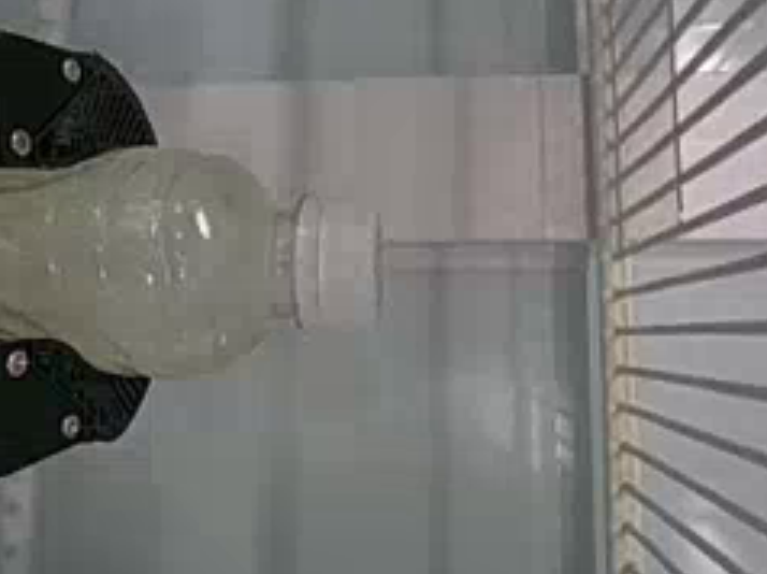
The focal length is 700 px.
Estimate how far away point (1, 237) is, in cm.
14.4
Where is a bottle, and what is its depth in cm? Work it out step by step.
Location: (133, 256)
Opposite edges: (90, 159), (90, 362)
Size in pixels = 362 - 159 = 203 px
Physical size ~ 4.4 cm
Distance from the camera = focal length * physical size / size in pixels = 700 * 4.4 / 203 = 15.2 cm
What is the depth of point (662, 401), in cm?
33.9
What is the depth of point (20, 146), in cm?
14.3
